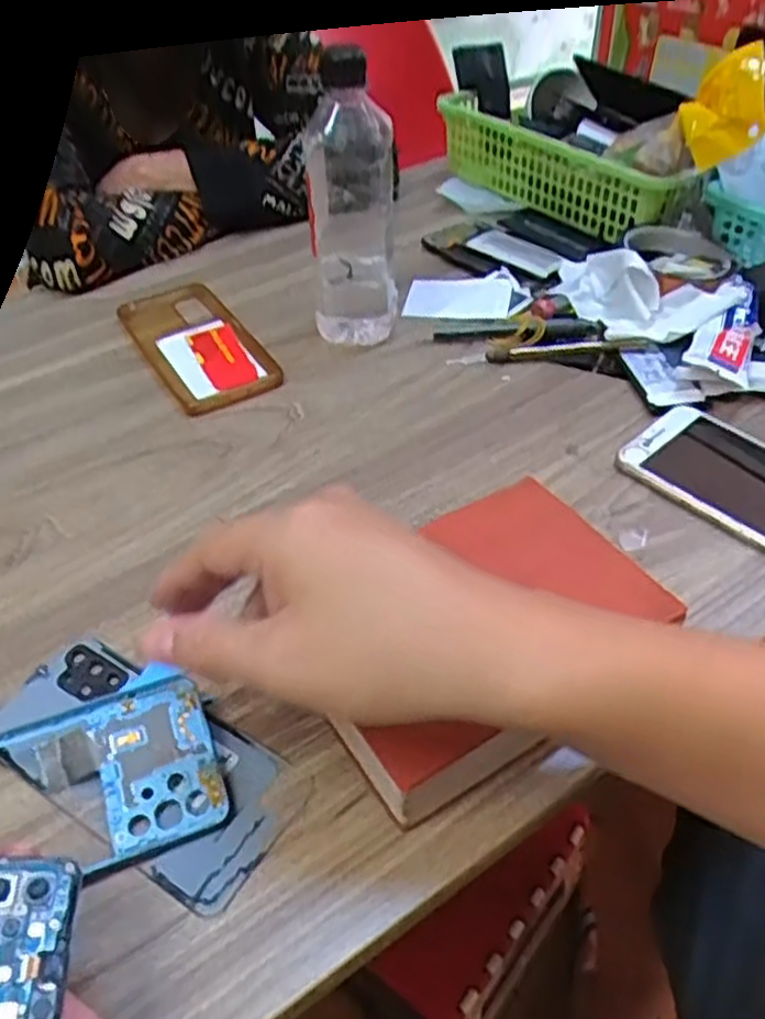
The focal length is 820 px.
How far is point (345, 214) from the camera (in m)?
0.55
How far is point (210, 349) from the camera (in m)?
0.62
